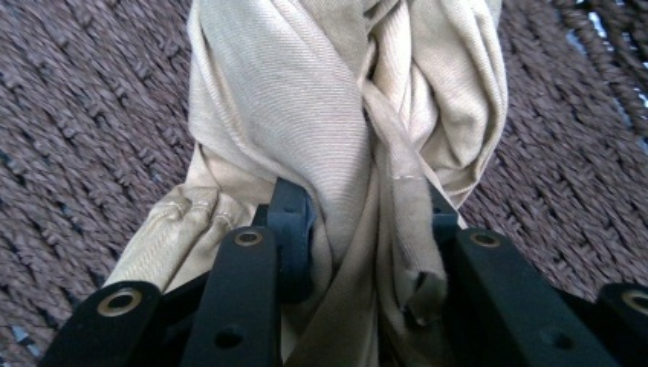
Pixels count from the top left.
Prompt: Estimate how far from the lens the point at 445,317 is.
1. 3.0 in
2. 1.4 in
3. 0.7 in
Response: 1. 3.0 in

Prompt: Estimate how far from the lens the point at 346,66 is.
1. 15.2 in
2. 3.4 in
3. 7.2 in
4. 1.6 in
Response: 2. 3.4 in

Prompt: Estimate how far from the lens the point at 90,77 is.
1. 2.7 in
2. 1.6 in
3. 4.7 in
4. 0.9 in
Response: 3. 4.7 in

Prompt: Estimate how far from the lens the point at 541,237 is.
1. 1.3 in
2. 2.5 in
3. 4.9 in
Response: 3. 4.9 in

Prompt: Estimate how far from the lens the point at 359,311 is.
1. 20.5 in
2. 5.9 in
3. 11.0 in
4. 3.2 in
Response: 4. 3.2 in

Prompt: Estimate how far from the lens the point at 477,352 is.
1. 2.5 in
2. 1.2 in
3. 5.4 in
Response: 1. 2.5 in

